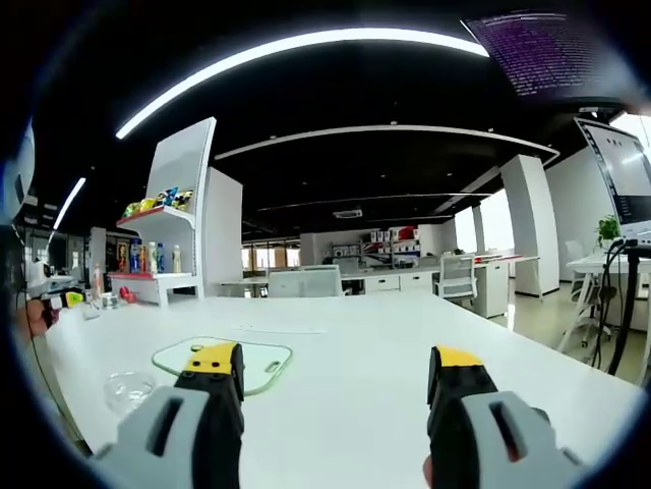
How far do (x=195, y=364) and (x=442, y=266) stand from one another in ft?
8.724

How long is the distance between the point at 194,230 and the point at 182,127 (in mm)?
2291

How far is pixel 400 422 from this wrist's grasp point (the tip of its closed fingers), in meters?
0.164

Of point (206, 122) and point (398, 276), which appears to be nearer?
point (206, 122)

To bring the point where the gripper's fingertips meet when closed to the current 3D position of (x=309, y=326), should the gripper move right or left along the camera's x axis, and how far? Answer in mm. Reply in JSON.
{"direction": "left", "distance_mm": 98}

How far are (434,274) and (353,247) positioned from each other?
2873 millimetres

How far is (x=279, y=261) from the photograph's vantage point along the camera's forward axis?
17.202ft

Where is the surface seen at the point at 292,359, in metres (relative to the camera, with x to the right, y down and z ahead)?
(-0.092, 0.225, 0.376)

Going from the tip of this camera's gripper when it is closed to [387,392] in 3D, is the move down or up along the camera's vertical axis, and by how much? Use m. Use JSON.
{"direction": "down", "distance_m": 0.151}

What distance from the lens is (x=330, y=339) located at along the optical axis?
491 mm

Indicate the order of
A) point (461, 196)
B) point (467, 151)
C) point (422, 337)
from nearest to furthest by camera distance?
1. point (422, 337)
2. point (467, 151)
3. point (461, 196)

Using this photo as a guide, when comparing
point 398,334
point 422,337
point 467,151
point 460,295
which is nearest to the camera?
point 422,337

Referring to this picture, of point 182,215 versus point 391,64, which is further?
point 391,64

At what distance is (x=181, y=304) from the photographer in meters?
0.901

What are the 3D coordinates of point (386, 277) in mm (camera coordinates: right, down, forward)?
(556, 381, 2467)

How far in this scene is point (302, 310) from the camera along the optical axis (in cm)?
84.2

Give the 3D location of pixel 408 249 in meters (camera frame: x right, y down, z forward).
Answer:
(1.762, 0.097, 5.243)

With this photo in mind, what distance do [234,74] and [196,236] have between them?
6.115 ft

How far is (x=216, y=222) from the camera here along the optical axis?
9.380 feet

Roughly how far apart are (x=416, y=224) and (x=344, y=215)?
1927mm

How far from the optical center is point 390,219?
5.638 m

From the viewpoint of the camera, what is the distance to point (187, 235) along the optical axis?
1141 mm

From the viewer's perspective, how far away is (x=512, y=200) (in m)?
3.133

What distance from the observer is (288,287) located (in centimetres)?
127.0

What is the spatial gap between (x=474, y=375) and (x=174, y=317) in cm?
93.2

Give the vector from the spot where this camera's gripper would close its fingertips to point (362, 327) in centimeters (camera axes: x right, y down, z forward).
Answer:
(5.5, 17.5, 44.1)

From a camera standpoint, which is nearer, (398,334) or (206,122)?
(398,334)
